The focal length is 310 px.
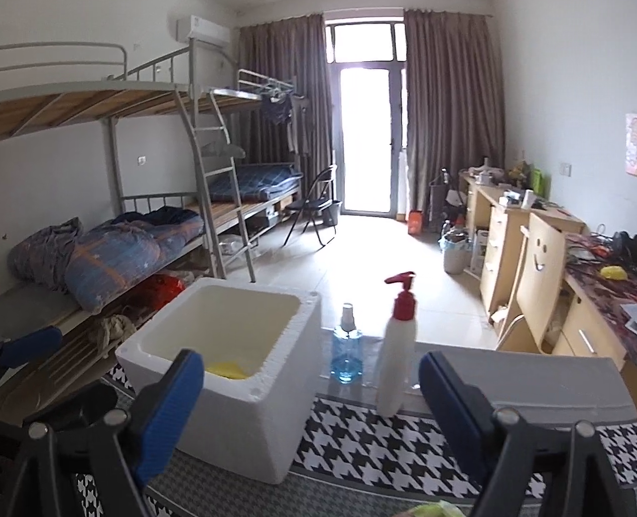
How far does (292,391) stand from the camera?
0.28 meters

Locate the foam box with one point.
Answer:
[230, 370]

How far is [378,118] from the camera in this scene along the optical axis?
3484 mm

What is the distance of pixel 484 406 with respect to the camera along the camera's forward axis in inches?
2.93

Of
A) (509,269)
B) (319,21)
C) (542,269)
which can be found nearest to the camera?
(542,269)

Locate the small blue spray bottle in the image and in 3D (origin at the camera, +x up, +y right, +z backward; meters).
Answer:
(346,355), at (-0.136, 0.040, -0.416)

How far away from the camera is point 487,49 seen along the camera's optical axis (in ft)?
8.46

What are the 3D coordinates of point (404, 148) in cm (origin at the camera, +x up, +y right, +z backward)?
(135.0, 105.4, -349.3)

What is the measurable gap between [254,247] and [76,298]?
1.98 m

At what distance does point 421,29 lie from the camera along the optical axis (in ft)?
8.94

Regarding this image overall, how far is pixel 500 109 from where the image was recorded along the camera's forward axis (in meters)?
2.80

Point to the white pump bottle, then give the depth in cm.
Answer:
[396,360], 32.8 cm

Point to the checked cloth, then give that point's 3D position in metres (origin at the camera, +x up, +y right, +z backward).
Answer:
(385,441), at (-0.225, 0.085, -0.327)

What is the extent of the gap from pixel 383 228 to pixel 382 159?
909 mm

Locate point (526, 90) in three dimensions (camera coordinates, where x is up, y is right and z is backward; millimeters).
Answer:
(1573, 1928, -2043)

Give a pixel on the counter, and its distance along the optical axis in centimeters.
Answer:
(536, 370), 40.1 centimeters

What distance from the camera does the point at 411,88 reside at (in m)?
3.07

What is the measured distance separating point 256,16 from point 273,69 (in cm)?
91.7

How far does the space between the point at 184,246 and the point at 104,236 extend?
621 mm

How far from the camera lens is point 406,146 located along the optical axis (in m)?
3.39

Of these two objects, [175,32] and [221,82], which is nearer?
[175,32]

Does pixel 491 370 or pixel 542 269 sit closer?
pixel 491 370
